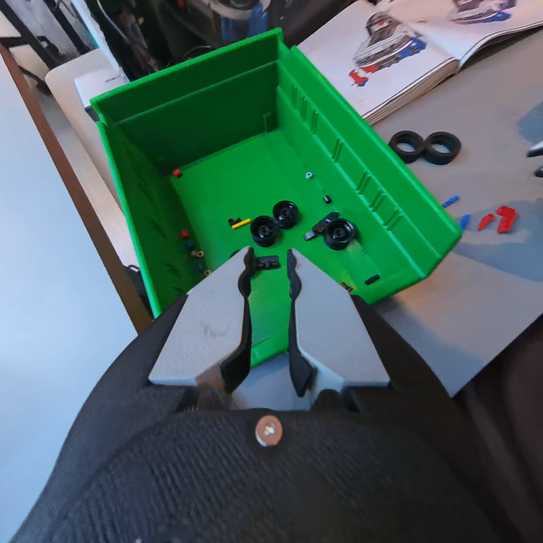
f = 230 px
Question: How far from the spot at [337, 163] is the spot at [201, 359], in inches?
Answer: 9.5

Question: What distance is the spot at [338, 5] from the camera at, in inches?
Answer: 14.7

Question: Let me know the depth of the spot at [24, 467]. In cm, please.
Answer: 15.0

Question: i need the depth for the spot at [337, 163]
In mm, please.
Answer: 242

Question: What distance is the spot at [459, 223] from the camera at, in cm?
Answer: 26.7

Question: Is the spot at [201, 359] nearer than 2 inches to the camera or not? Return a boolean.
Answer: false

